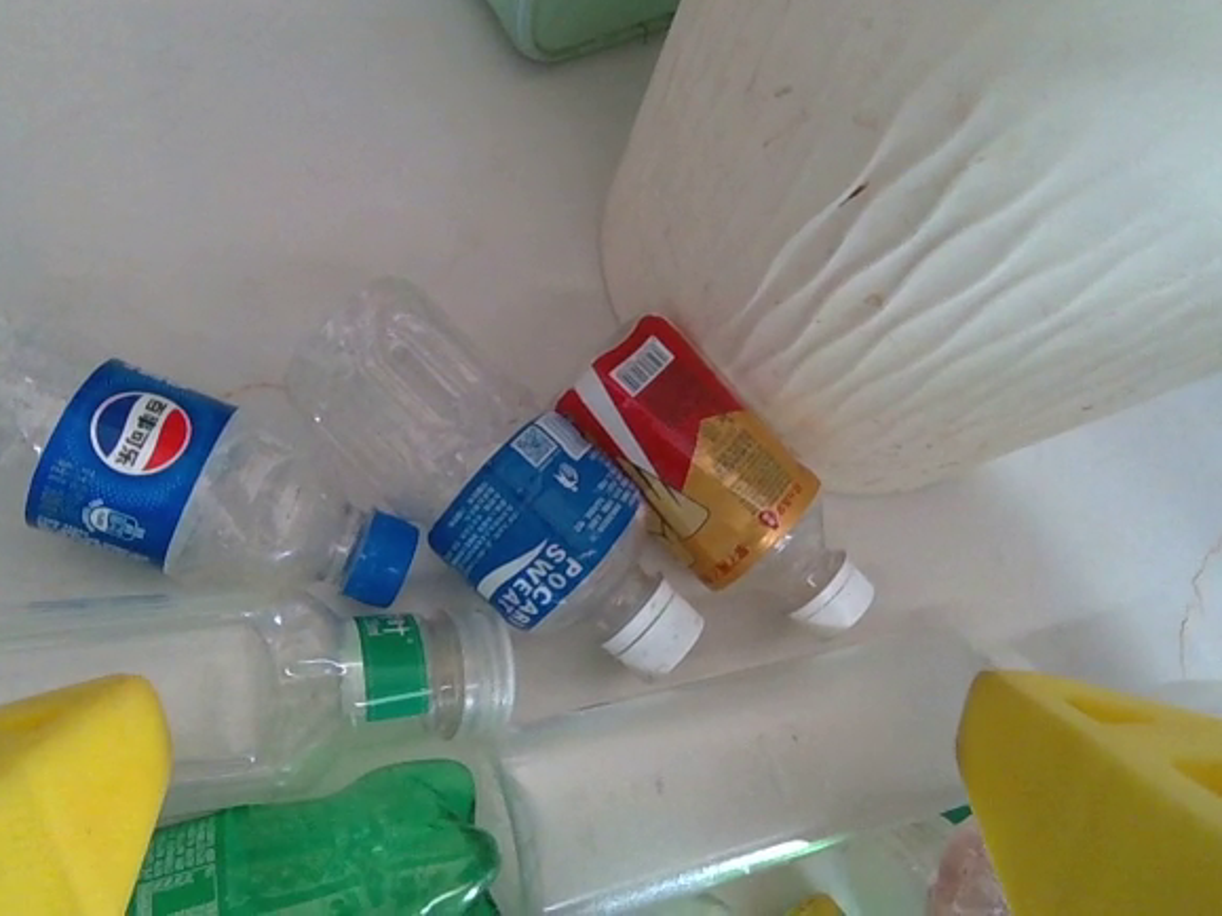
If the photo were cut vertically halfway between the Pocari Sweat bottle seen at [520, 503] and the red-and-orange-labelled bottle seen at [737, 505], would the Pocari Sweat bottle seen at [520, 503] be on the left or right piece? left
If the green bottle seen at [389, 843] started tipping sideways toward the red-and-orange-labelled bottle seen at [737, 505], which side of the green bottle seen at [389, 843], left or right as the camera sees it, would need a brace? right
